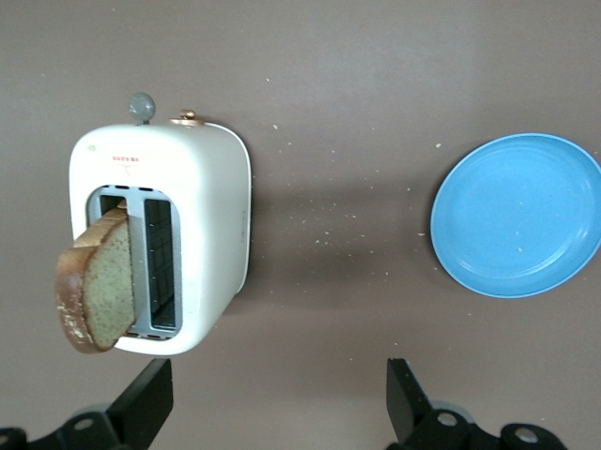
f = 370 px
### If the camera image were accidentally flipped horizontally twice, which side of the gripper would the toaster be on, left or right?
left

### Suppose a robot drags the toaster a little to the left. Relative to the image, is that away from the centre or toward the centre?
away from the centre

